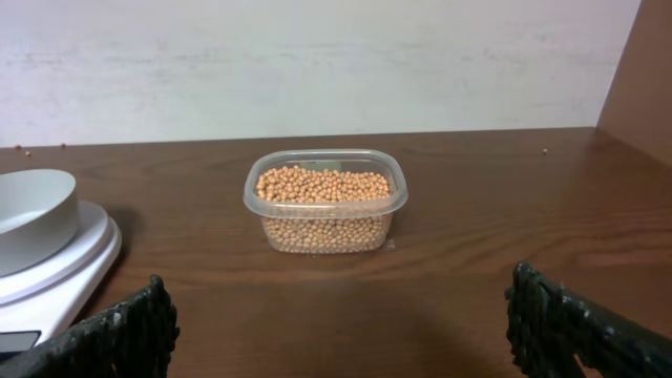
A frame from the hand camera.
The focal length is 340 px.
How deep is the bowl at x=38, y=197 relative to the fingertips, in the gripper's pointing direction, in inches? About 9.1 in.
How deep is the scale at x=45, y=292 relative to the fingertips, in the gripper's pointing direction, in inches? About 5.8 in.
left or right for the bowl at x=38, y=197 Left.
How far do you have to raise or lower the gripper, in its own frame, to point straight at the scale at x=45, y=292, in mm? Down by 127 mm.
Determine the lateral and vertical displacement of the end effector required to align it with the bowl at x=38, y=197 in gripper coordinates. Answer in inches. Left by 11.8 in / down by 3.2 in.
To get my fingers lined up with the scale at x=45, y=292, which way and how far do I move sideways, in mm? Left by 242 mm.
